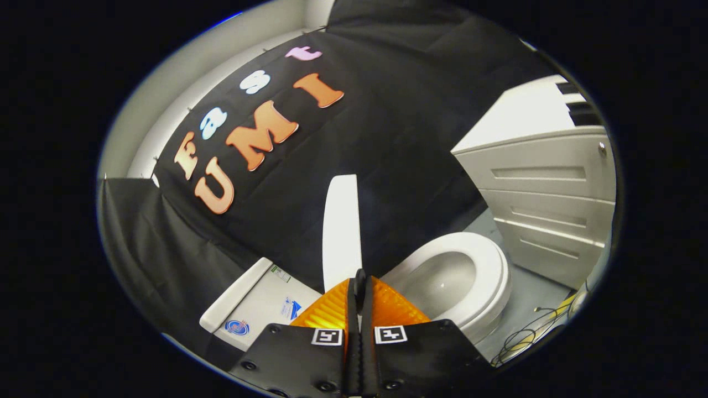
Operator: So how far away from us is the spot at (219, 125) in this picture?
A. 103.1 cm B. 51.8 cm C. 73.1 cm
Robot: C
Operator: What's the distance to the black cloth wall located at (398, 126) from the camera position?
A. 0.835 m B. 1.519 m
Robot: A
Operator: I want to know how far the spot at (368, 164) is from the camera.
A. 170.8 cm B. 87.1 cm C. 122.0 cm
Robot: B
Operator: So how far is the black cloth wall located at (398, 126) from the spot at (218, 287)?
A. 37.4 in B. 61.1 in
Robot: B
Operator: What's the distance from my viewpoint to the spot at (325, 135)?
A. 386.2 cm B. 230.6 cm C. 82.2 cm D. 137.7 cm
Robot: C
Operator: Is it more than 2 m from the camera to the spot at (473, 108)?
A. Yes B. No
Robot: B
